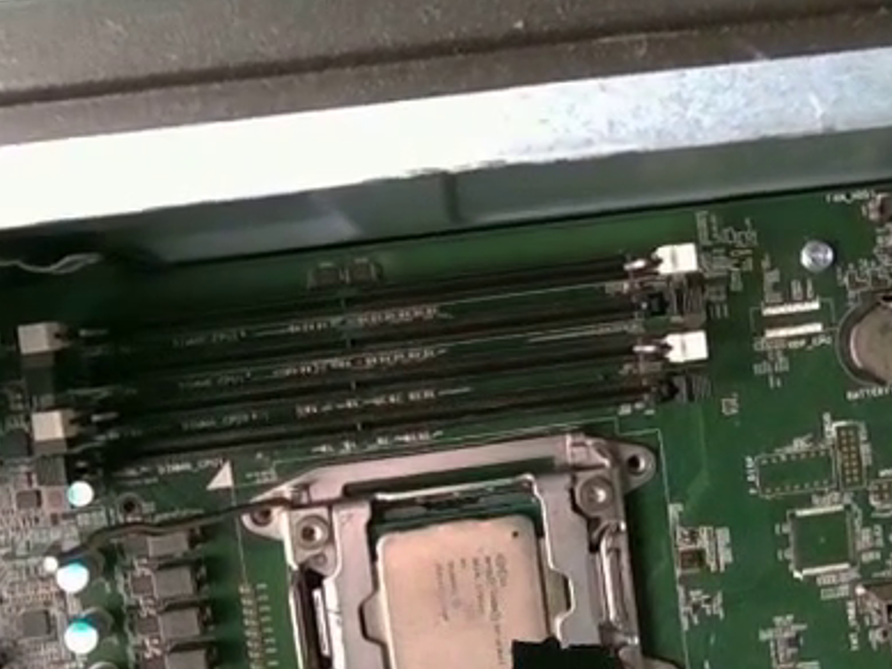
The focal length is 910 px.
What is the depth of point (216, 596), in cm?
22.4
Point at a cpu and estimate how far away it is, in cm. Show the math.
Position in the image: (464, 603)
Opposite edges: (368, 620), (544, 599)
Size in pixels = sqrt((544 - 368)**2 + (620 - 599)**2) = 177 px
Actual size ~ 4.3 cm
Distance from the camera = focal length * actual size / size in pixels = 910 * 4.3 / 177 = 22.1 cm
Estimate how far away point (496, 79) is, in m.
0.077
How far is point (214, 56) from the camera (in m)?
0.074
